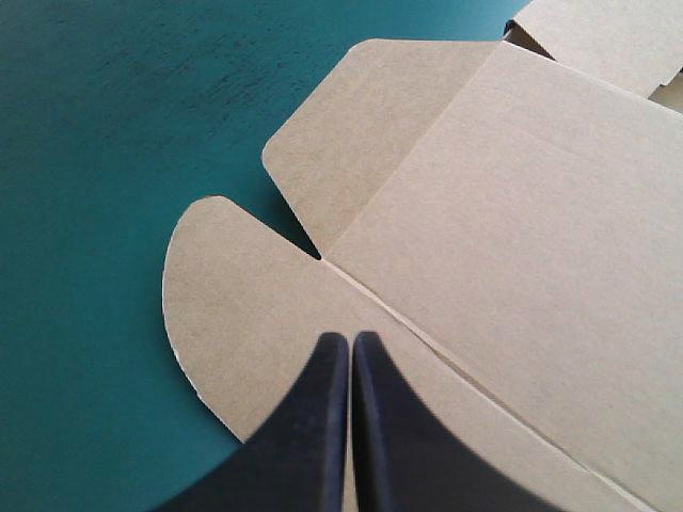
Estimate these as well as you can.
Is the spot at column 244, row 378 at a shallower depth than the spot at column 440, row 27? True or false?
true
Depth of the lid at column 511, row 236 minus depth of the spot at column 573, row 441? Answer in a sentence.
Subtracting the depth of the spot at column 573, row 441 from that of the lid at column 511, row 236 gives 4.5cm.
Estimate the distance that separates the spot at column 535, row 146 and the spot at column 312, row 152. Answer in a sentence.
The distance separating the spot at column 535, row 146 and the spot at column 312, row 152 is roughly 14.2cm.
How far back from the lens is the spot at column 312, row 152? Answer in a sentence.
From the viewpoint of this photo, the spot at column 312, row 152 is 35.8cm away.
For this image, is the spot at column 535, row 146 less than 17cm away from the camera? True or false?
false
